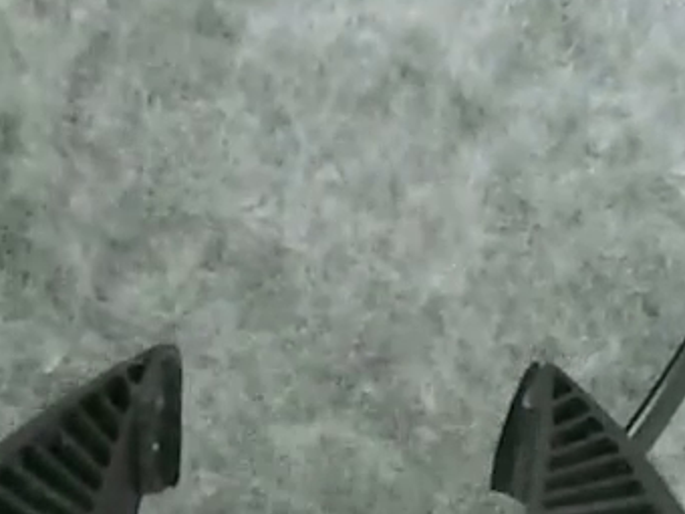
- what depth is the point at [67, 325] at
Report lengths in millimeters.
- Approx. 129 mm
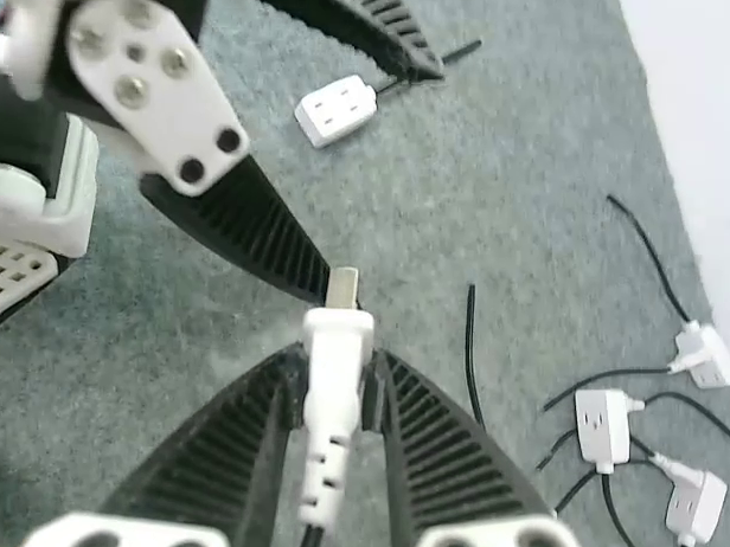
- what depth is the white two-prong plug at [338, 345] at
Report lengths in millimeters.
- Approx. 127 mm
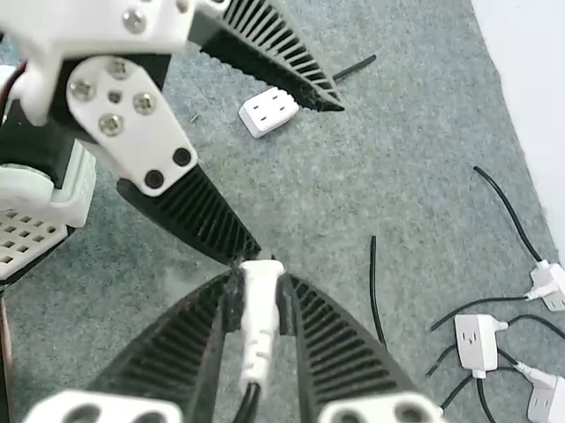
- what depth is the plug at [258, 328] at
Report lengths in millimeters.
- Approx. 119 mm
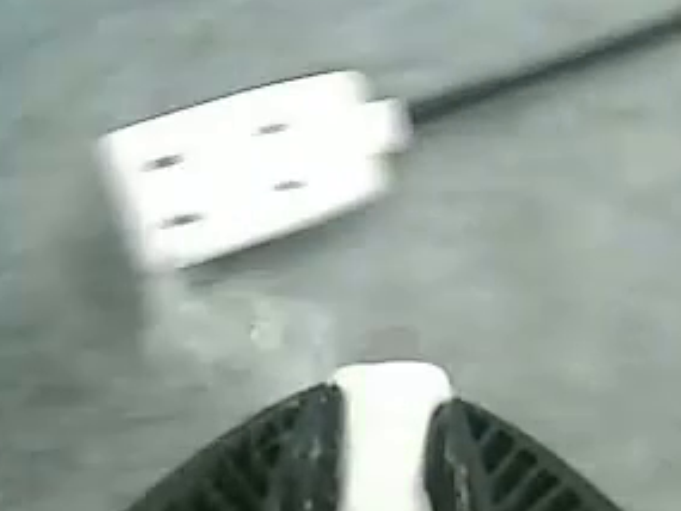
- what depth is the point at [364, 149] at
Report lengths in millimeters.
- Approx. 219 mm
